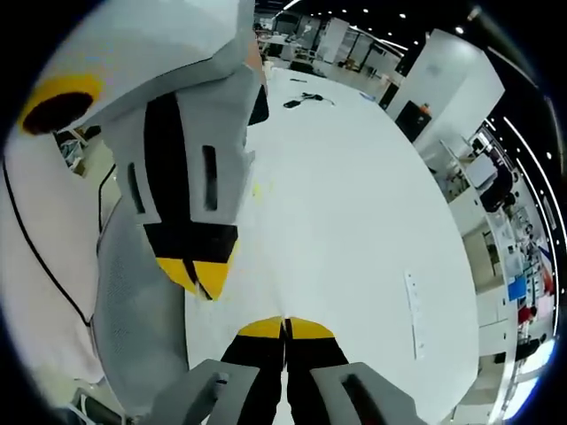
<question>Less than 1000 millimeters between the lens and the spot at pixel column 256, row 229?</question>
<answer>Yes</answer>
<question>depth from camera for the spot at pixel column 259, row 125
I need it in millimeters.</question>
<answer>618</answer>
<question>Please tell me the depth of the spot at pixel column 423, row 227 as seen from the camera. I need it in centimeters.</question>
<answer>58.9</answer>
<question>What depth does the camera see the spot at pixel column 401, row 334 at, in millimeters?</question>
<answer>376</answer>
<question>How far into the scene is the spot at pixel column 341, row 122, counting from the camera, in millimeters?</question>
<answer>795</answer>
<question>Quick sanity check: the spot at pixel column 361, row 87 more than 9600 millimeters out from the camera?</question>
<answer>No</answer>
